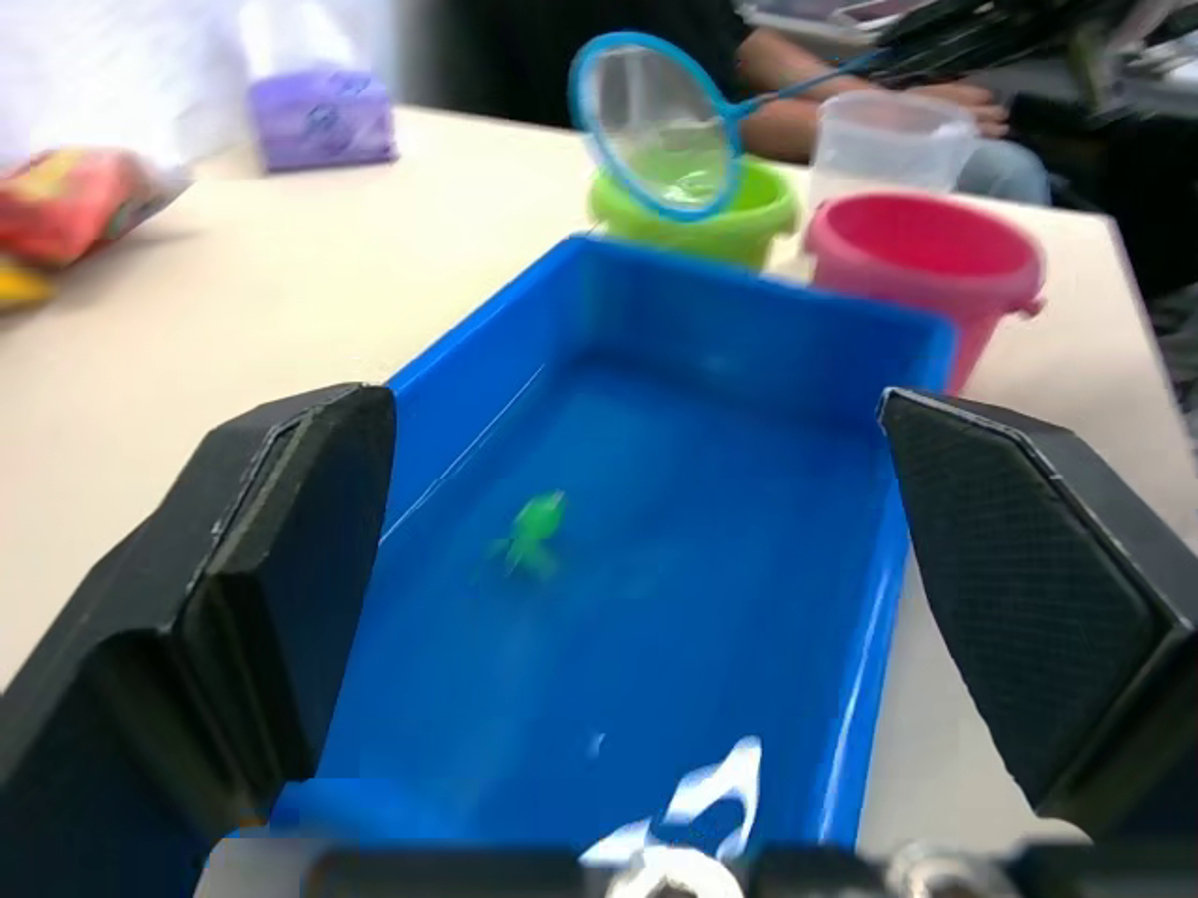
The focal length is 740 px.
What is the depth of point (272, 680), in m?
0.063
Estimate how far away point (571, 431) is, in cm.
35.2
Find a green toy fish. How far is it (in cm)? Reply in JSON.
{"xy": [526, 552], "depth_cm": 29.1}
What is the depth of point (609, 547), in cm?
29.4
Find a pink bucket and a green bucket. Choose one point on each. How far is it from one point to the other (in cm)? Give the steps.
Pink bucket: pixel (963, 247), depth ≈ 39.2 cm
Green bucket: pixel (738, 234), depth ≈ 40.3 cm
Difference in the image plane ≈ 12.0 cm
Depth difference = 40.3 - 39.2 = 1.1 cm
Straight-line distance = √(difference in the image plane² + depth difference²) = √(12.0² + 1.1²) = 12.1 cm
